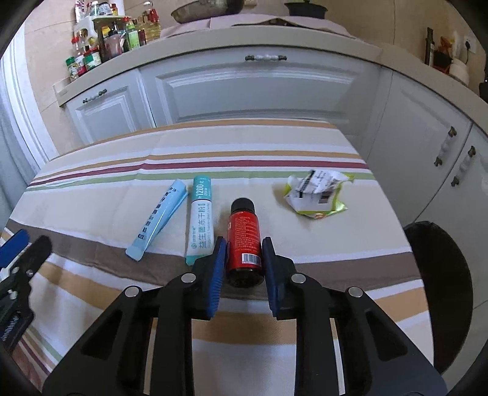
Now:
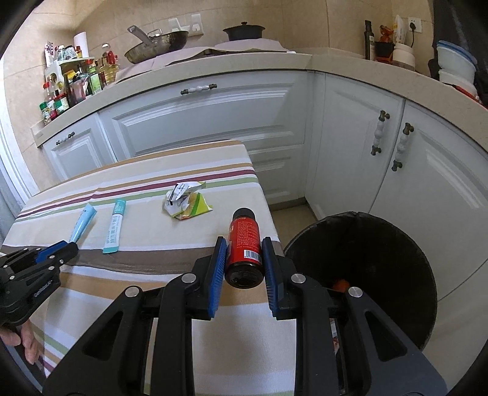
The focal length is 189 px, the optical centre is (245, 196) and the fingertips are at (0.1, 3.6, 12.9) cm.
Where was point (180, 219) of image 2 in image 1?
[313, 218]
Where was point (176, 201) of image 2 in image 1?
[312, 194]
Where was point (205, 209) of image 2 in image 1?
[339, 208]
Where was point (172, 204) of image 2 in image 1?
[302, 197]
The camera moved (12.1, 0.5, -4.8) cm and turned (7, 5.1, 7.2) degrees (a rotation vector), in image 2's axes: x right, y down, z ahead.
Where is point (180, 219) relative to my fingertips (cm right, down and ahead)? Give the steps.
In image 1: (313, 218)
Lens distortion: small
Without the rotation = (313, 218) rotated by (-7, -5.1, -7.2) degrees = (299, 233)
Parallax in x = 299 − 180 = 119 px
Pixels from centre = 299 − 245 = 54 px
Depth = (focal length × move right − pixels from centre × move ahead) ÷ parallax = (189 × 12.1 − 54 × (-4.8)) ÷ 119 = (2286.9 − (-259.2)) ÷ 119 = 2546.1 ÷ 119 = 21.4 cm
Right of the camera ≈ -7.7 cm
Down from the camera ≈ 2.8 cm
Offset = (right, down, depth) − fingertips = (-7.7, 2.8, 21.4) − (0.1, 3.6, 12.9) = (-7.8, -0.8, 8.5) cm
Between the fingers? no
